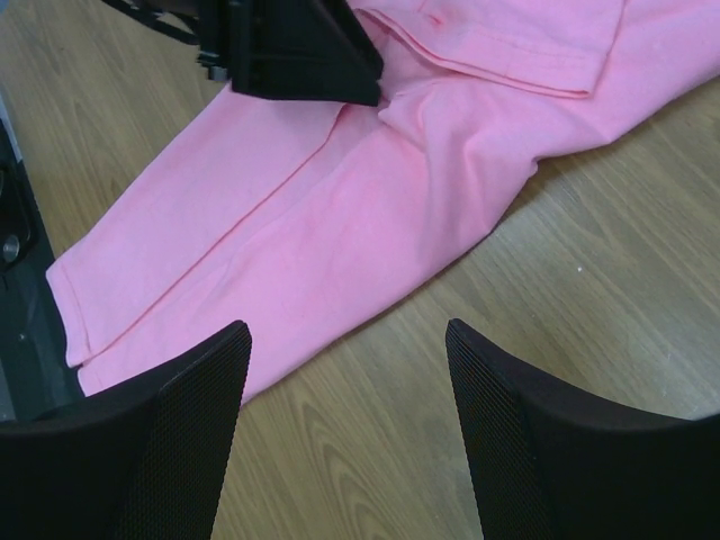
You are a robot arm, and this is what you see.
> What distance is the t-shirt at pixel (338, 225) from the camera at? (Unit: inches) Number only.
11.6
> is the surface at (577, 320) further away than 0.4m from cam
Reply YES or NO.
NO
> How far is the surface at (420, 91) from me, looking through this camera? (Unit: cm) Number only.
27.6
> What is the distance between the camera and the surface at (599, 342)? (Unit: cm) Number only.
22.4
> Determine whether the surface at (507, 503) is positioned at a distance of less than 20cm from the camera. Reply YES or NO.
YES
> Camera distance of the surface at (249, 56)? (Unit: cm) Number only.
22.8
